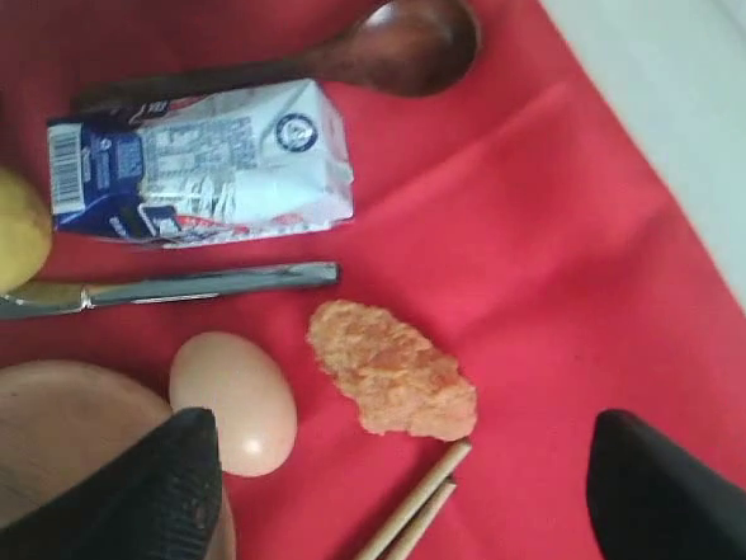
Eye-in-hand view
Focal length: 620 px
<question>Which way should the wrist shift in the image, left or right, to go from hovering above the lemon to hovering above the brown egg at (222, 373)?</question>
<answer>right</answer>
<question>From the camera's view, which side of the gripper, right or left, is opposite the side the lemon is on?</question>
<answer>right</answer>
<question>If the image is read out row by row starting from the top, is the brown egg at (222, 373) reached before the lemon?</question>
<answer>no</answer>
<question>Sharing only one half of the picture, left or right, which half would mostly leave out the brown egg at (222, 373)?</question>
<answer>right</answer>
